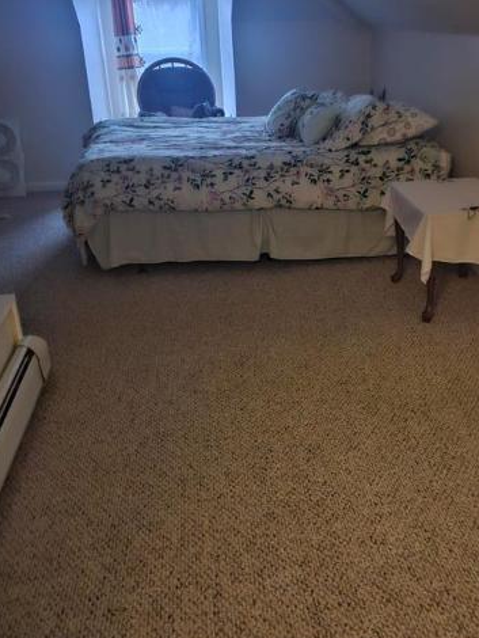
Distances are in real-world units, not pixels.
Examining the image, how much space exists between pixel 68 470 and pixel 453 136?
8.62 feet

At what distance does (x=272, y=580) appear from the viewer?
1.49m

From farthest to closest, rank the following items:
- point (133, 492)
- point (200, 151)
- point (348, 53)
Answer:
1. point (348, 53)
2. point (200, 151)
3. point (133, 492)

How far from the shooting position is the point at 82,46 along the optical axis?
4.93 m

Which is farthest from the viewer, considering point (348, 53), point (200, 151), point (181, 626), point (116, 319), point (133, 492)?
point (348, 53)

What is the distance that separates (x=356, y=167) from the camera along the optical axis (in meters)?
3.19

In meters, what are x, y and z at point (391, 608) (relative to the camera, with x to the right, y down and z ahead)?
(0.33, 0.64, 1.39)

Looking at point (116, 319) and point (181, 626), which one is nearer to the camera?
point (181, 626)

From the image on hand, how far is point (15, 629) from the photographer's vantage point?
1.42 metres

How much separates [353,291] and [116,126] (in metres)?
2.02

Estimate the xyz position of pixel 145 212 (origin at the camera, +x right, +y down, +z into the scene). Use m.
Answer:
(-0.47, -0.54, 3.28)

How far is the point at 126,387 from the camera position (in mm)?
2327

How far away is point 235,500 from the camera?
5.73 feet

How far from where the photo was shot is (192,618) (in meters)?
1.41

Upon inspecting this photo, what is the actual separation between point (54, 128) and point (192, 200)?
247 cm

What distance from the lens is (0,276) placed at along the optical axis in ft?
11.3

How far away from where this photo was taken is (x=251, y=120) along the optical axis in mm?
4401

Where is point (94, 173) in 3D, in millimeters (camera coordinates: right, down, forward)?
(-715, -722, 3234)

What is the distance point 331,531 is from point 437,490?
13.3 inches

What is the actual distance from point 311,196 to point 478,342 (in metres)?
1.16

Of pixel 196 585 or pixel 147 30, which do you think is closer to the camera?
pixel 196 585

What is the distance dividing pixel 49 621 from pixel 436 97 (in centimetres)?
333

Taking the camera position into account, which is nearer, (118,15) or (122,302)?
(122,302)
